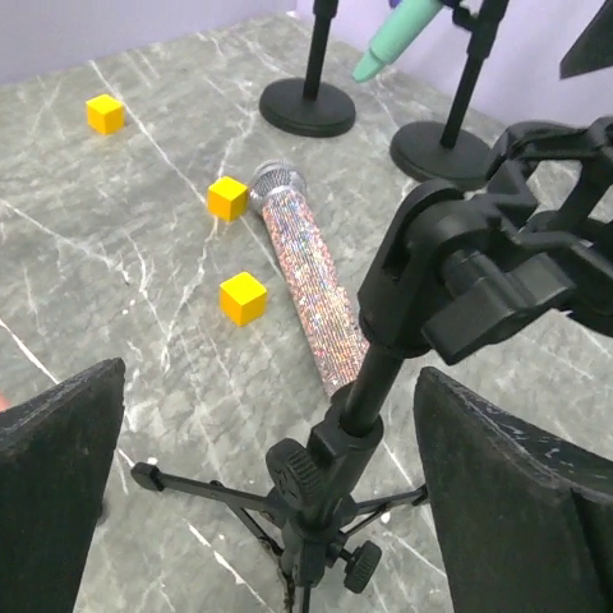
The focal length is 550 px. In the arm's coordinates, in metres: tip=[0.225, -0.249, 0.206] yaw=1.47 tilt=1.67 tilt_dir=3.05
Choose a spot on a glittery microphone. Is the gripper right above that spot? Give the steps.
Glittery microphone: at (279, 185)
Going straight down, the gripper lands at: (229, 603)
Offset right in the picture: about 0.013 m
Offset up in the picture: about 0.301 m
Picture right, in the arm's axes = (cos(yaw), sin(yaw)) = (cos(1.47), sin(1.47)) = (0.101, 0.995)
Picture up, in the arm's axes = (-sin(yaw), cos(yaw)) = (-0.995, 0.101)
Move = offset right * picture right + offset up * picture up = 0.013 * (0.101, 0.995) + 0.301 * (-0.995, 0.101) = (-0.298, 0.043) m
New position = tip + move = (0.225, -0.249) + (-0.298, 0.043) = (-0.073, -0.206) m
Distance to move = sqrt((-0.298)^2 + 0.043^2) = 0.301 m
Lined up (within 0.02 m)? 0.301 >= 0.02, so no
